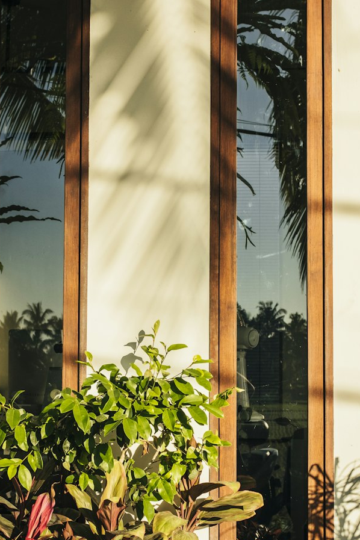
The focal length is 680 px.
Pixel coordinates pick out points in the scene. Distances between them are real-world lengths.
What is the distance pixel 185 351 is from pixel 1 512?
3.56 feet

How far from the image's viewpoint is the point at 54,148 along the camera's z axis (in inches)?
129

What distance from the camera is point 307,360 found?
124 inches

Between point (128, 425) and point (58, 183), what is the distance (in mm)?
1284

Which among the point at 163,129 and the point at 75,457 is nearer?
the point at 75,457

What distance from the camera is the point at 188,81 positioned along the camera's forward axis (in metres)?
3.25

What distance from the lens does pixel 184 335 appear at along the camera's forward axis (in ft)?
10.2

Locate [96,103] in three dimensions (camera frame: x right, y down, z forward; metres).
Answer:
(-0.39, -0.77, 3.24)

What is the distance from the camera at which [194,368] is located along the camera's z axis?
120 inches

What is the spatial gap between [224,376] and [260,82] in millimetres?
1395

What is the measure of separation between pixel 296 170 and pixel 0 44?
1.52 m

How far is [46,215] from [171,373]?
0.94 metres

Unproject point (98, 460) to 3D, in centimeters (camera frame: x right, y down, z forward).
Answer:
(-32, 75, 261)

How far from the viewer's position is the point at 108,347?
10.2 ft

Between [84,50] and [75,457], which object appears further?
[84,50]

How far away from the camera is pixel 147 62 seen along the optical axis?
3256 millimetres

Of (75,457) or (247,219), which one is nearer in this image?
(75,457)

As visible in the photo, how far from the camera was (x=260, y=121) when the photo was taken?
10.8 ft

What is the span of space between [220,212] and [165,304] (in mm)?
499

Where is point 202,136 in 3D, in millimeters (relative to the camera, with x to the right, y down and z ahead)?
(102, -611, 3232)

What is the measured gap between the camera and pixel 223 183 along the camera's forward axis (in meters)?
3.23
